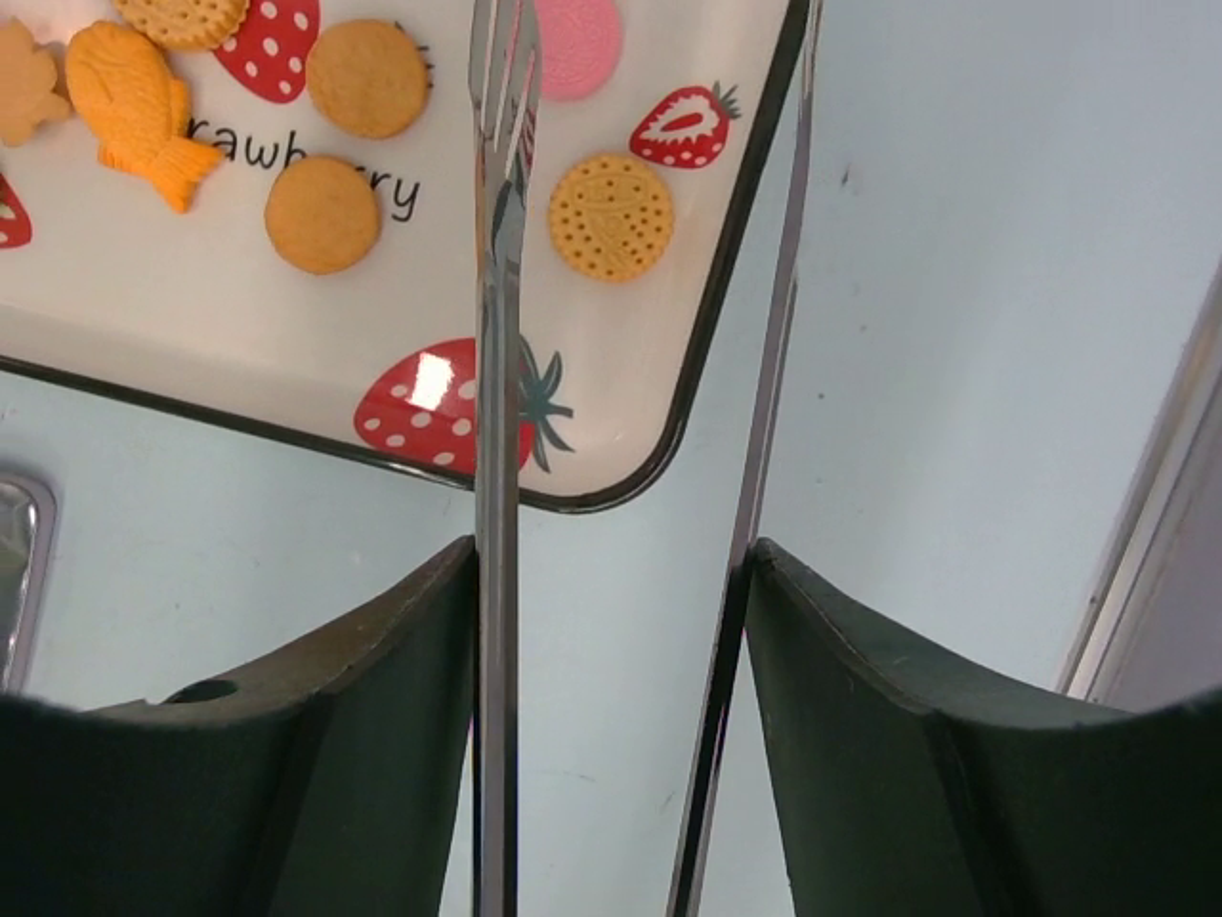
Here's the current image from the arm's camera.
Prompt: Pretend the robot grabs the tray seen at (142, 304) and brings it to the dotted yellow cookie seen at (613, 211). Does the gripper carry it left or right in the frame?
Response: right

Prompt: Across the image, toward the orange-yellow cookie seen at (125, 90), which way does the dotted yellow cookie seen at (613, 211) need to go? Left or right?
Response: left

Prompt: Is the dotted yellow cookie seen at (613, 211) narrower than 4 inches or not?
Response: yes

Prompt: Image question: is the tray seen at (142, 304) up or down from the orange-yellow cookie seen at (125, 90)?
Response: down

